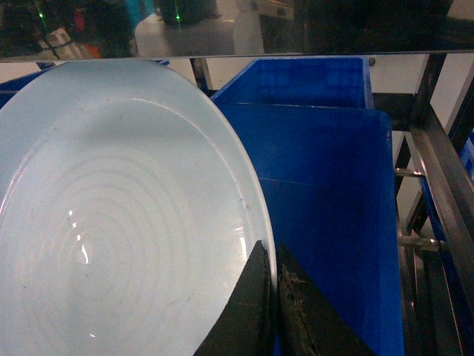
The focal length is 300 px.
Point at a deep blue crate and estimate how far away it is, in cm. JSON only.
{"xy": [336, 81], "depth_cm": 87.9}
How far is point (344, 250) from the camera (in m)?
0.454
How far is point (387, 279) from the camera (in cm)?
24.0
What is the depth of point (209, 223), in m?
0.114
